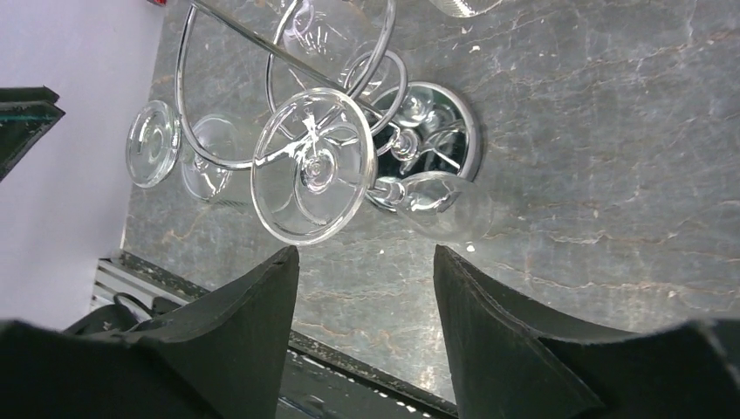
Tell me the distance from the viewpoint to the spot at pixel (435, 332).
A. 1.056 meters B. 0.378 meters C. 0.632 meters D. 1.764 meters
B
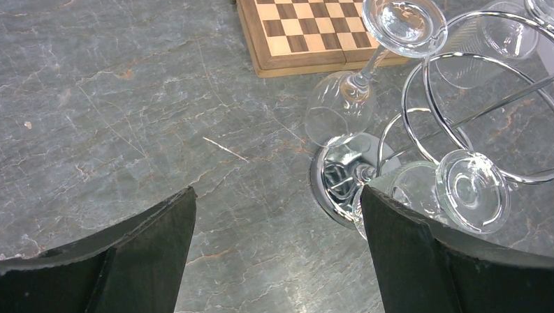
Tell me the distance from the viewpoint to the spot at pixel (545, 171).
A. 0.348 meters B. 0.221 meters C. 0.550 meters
C
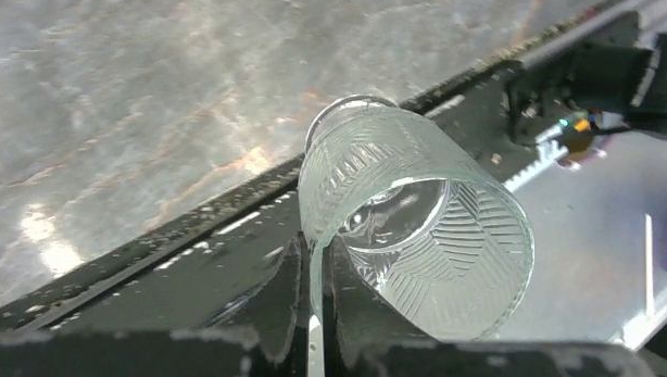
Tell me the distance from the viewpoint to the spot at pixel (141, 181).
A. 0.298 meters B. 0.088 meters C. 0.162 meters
A
